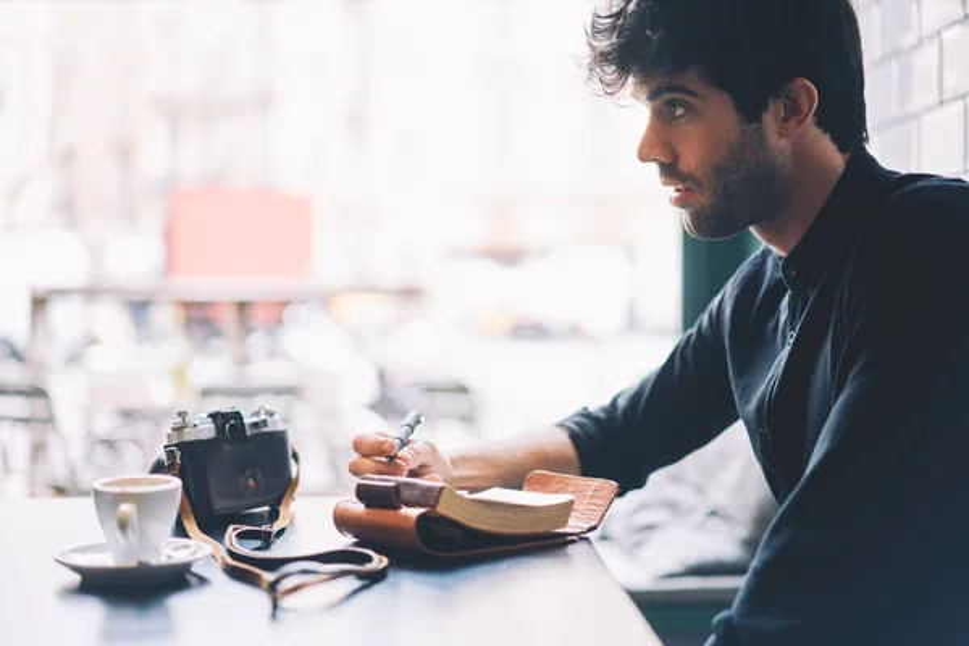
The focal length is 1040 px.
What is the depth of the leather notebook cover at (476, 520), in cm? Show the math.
Edges: (332, 518), (609, 509)
Actual size ≈ 28.1 cm
Size in the image = √((609 − 332)² + (518 − 509)²) = 277 px
Distance from the camera = focal length × actual size ÷ size in the image = 1040 × 28.1 ÷ 277 = 105.5 cm
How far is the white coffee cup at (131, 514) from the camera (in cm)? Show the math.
Edges: (136, 475), (136, 564)
Actual size ≈ 8.2 cm
Size in the image = 564 − 475 = 89 px
Distance from the camera = focal length × actual size ÷ size in the image = 1040 × 8.2 ÷ 89 = 95.8 cm
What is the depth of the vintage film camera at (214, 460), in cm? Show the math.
Edges: (149, 470), (295, 470)
Actual size ≈ 16.7 cm
Size in the image = 295 − 149 = 146 px
Distance from the camera = focal length × actual size ÷ size in the image = 1040 × 16.7 ÷ 146 = 119.0 cm
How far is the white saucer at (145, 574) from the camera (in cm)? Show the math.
Edges: (57, 562), (211, 552)
Actual size ≈ 14.1 cm
Size in the image = √((211 − 57)² + (562 − 552)²) = 154 px
Distance from the camera = focal length × actual size ÷ size in the image = 1040 × 14.1 ÷ 154 = 95.2 cm
